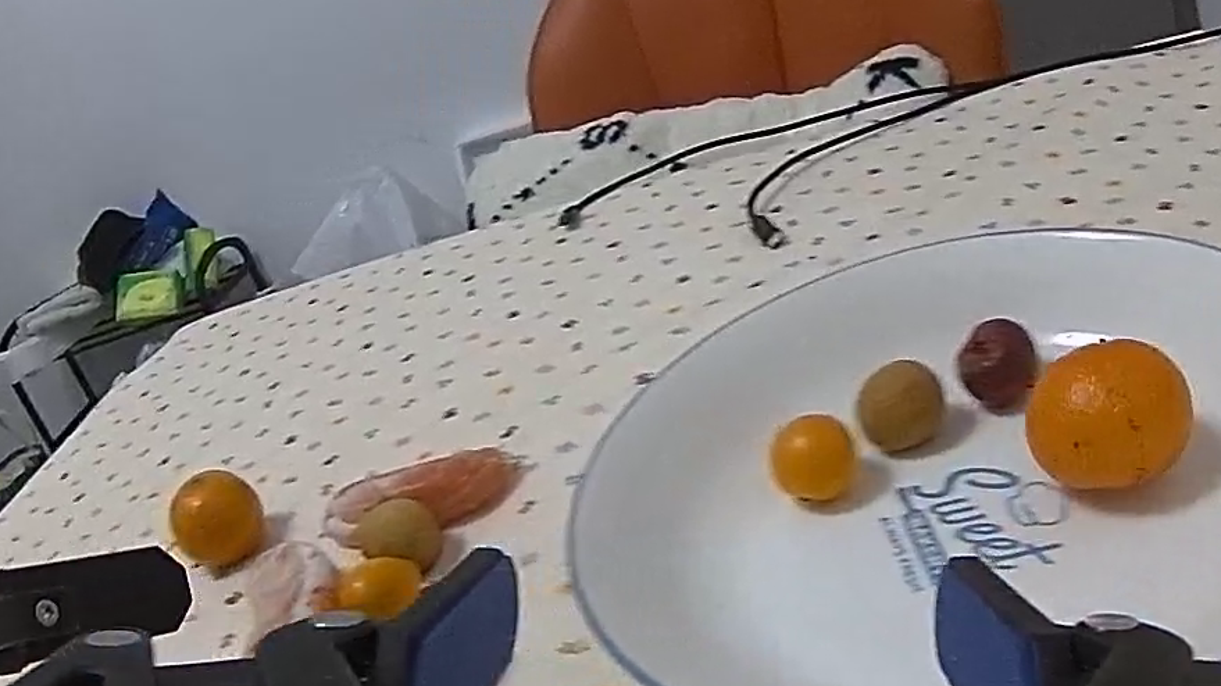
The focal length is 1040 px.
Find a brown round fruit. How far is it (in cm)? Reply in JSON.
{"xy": [996, 363], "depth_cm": 29.3}
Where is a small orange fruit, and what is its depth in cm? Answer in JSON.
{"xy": [1111, 406], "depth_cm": 23.4}
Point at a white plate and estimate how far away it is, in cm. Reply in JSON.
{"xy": [779, 620], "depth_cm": 25.4}
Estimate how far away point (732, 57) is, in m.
0.983
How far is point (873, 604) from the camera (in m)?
0.250
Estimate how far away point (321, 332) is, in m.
0.560
